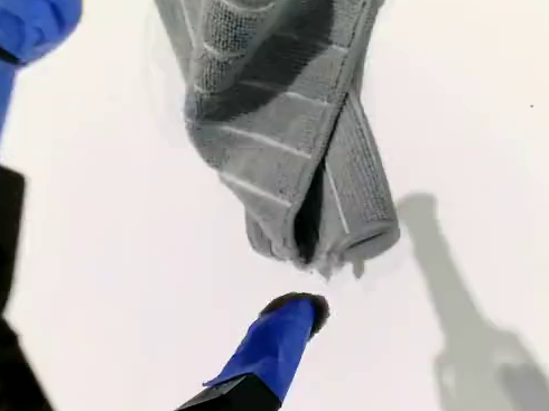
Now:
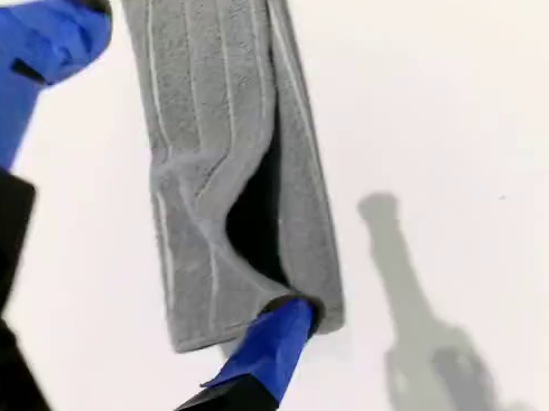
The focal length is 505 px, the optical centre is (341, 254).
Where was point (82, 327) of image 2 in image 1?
[115, 310]
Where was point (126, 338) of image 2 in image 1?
[156, 313]
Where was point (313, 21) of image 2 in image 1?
out of view
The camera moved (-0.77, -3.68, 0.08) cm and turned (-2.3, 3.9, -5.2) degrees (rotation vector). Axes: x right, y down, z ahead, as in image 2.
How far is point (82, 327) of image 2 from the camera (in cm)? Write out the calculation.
Match in image 1: (115, 310)
Lens distortion: small
Without the rotation = (115, 310) rotated by (2.3, -3.9, 5.2) degrees = (70, 268)
Parallax in y = 268 - 327 = -59 px
Pixels from centre = 268 - 254 = 14 px
Depth = (focal length * move down - pixels from centre * move ahead) / parallax = (505 * (-3.68) - 14 * 0.08) / (-59) = (-1858.4 - 1.12) / (-59) = -1859.52 / (-59) = 31.5 cm
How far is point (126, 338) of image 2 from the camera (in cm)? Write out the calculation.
Match in image 1: (156, 313)
Lens distortion: small
Without the rotation = (156, 313) rotated by (2.3, -3.9, 5.2) degrees = (113, 275)
Parallax in y = 275 - 338 = -63 px
Pixels from centre = 275 - 254 = 21 px
Depth = (focal length * move down - pixels from centre * move ahead) / parallax = (505 * (-3.68) - 21 * 0.08) / (-63) = (-1858.4 - 1.68) / (-63) = -1860.08 / (-63) = 29.5 cm
